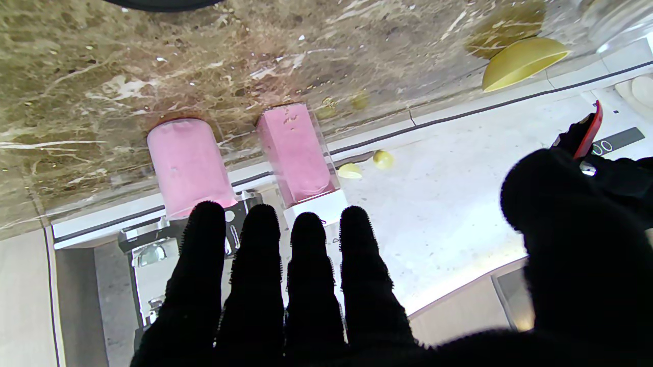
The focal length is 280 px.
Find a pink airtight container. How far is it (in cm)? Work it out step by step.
Location: (184, 151)
Opposite edges: (157, 175), (221, 158)
Size in the image = √((221 - 157)² + (175 - 158)²) = 66 px
Actual size ≈ 5.6 cm
Distance from the camera = focal length × actual size / size in the image = 280 × 5.6 / 66 = 23.8 cm
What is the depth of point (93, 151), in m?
0.25
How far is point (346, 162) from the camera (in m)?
0.56
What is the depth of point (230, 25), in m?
0.16
